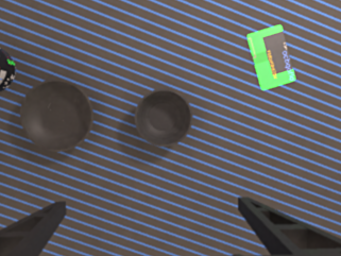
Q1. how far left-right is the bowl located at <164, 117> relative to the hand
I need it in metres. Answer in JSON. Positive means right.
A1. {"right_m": 0.020}

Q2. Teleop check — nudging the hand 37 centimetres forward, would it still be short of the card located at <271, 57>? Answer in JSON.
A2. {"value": false}

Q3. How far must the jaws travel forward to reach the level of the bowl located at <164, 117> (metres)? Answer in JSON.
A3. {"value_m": 0.258}

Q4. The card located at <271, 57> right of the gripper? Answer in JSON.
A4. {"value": true}

